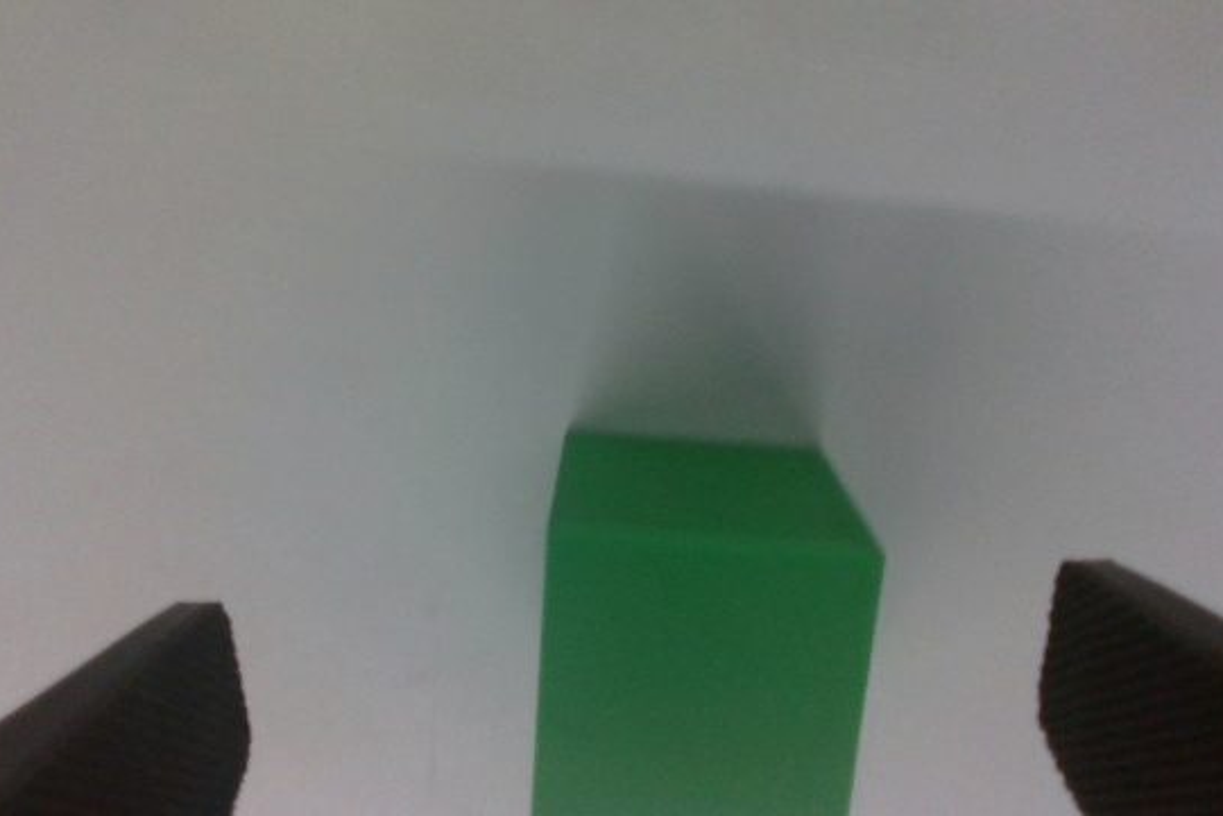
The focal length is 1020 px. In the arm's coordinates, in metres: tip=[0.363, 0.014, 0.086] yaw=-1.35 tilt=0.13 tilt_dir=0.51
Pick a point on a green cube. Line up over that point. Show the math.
Green cube: pixel (714, 556)
Going straight down, the gripper lands at: (638, 556)
Error right in the image: about 0.011 m
Error up in the image: about 0.000 m
Image right, in the arm's axes = (cos(yaw), sin(yaw)) = (cos(-1.35), sin(-1.35)) = (0.219, -0.976)
Image up, in the arm's axes = (-sin(yaw), cos(yaw)) = (0.976, 0.219)
Move = error right * image right + error up * image up = 0.011 * (0.219, -0.976) + 0.000 * (0.976, 0.219) = (0.002, -0.011) m
Target = tip + move = (0.363, 0.014) + (0.002, -0.011) = (0.365, 0.003) m
Distance to move = sqrt(0.002^2 + (-0.011)^2) = 0.011 m
Lined up already (within 0.02 m)? 0.011 < 0.02, so yes
